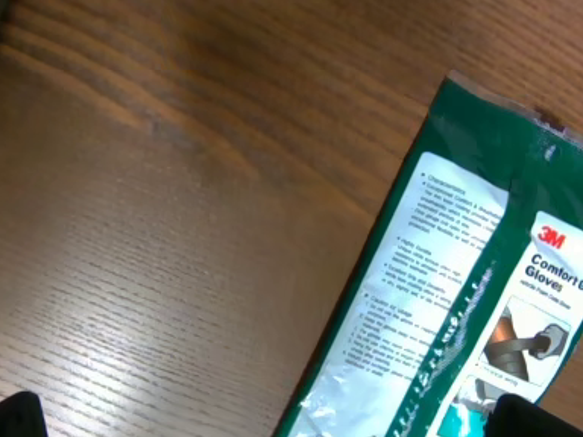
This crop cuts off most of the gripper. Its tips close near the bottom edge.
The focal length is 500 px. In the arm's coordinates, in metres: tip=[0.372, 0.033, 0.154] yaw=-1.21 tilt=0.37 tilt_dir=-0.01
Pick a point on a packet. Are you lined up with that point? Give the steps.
Packet: pixel (512, 217)
Going straight down, the gripper lands at: (215, 277)
Offset right in the picture ≈ 0.154 m
Offset up in the picture ≈ 0.033 m
Picture right, in the arm's axes = (cos(yaw), sin(yaw)) = (cos(-1.21), sin(-1.21)) = (0.353, -0.936)
Picture up, in the arm's axes = (-sin(yaw), cos(yaw)) = (0.936, 0.353)
Move = offset right × picture right + offset up × picture up = 0.154 × (0.353, -0.936) + 0.033 × (0.936, 0.353) = (0.085, -0.132) m
Target = tip + move = (0.372, 0.033) + (0.085, -0.132) = (0.457, -0.099) m
Length of the move = √(0.085² + (-0.132)²) = 0.157 m
Lined up (within 0.02 m)? 0.157 ≥ 0.02, so no
